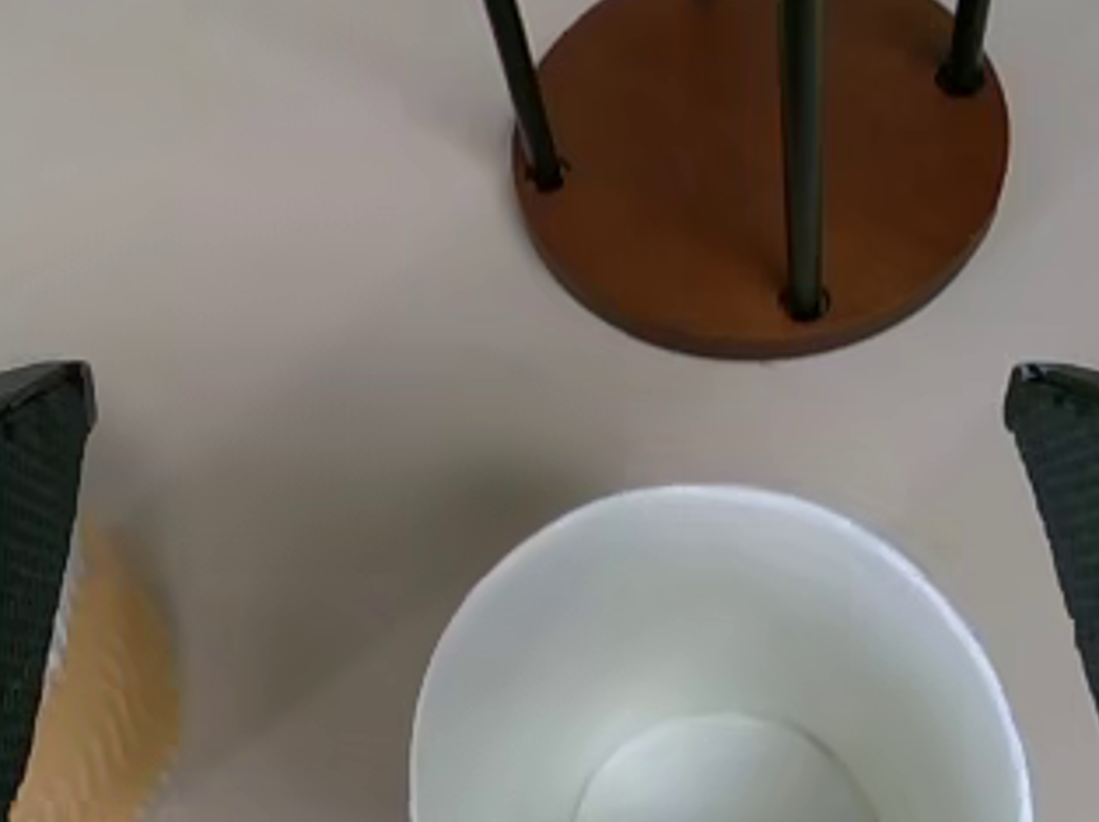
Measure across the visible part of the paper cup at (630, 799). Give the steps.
True size ~ 7.4 cm
Endpoints: (414, 799), (1027, 799)
Size in the image = 1027 - 414 = 613 px
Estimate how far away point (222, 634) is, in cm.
28.0
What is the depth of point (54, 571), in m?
0.10
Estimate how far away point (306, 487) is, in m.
0.29
